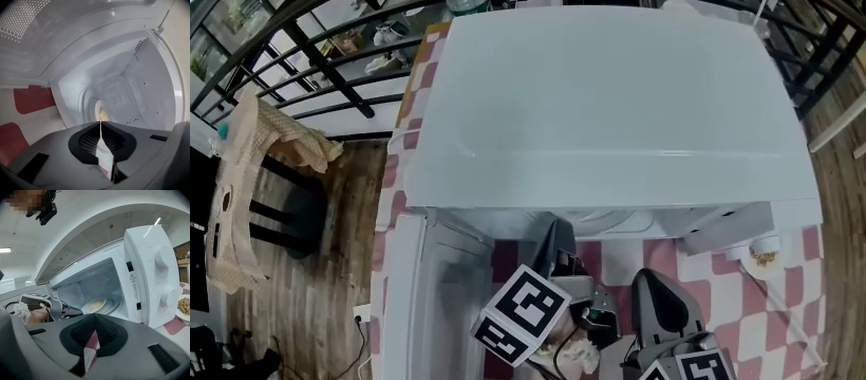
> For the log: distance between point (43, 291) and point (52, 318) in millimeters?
~174 millimetres.
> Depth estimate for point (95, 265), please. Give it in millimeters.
~135 millimetres.
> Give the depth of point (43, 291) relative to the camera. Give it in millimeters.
~192 millimetres.
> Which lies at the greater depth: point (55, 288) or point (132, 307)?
Point (55, 288).
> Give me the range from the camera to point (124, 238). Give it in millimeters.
~86 millimetres.
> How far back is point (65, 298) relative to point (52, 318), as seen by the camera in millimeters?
~203 millimetres.
